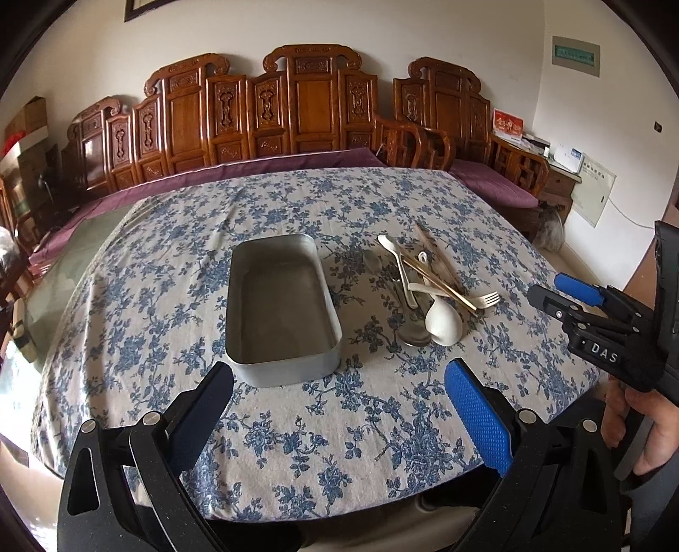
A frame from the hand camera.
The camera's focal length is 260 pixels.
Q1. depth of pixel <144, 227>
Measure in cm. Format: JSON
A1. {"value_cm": 51.4}

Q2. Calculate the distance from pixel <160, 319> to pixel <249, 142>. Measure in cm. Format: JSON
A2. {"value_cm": 117.6}

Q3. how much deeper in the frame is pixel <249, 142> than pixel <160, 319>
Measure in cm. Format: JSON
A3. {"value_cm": 82.8}

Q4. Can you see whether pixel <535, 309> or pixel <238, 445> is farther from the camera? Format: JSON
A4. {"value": "pixel <535, 309>"}

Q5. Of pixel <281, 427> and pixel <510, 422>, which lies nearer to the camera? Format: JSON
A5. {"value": "pixel <510, 422>"}

